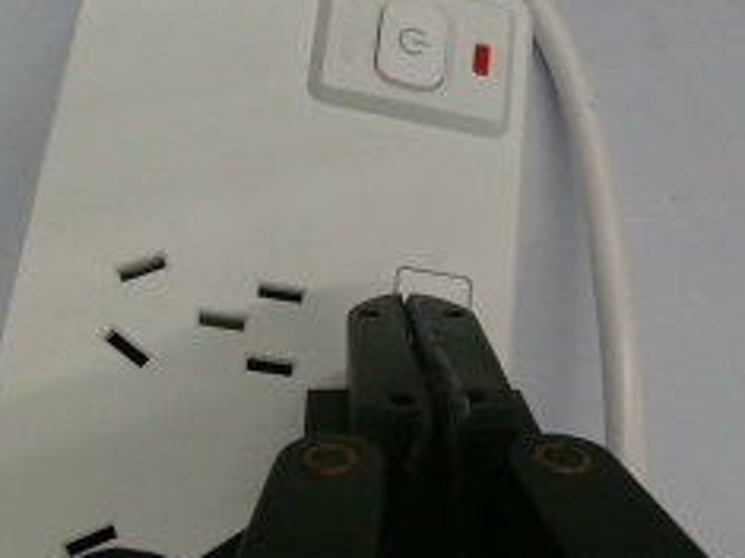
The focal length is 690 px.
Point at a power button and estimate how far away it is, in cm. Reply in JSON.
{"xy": [410, 45], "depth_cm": 13.1}
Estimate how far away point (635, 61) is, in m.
0.17
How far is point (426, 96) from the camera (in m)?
0.13
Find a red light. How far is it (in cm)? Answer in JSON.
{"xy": [483, 61], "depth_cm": 13.4}
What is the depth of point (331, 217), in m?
0.12
